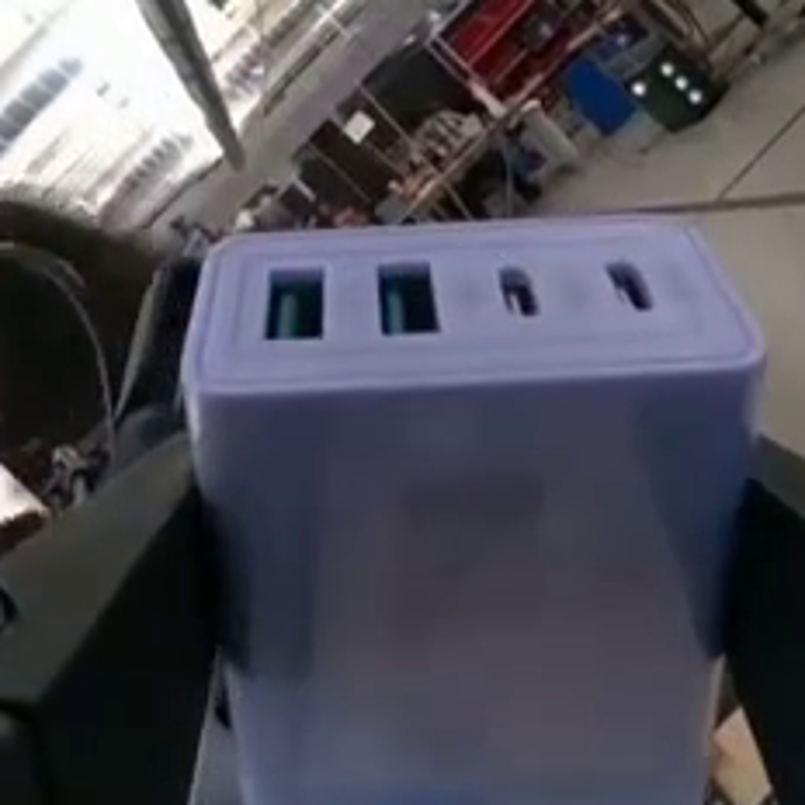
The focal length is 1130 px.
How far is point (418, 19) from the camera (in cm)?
584.0
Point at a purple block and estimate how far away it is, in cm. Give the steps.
Location: (470, 386)
Endpoints: (220, 547), (733, 524)
Size in pixels = sqrt((733 - 220)^2 + (547 - 524)^2) = 514 px
Physical size ≈ 4.2 cm
Depth = focal length * physical size / size in pixels = 1130 * 4.2 / 514 = 9.2 cm
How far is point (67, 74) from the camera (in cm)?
495.9
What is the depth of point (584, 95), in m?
6.100
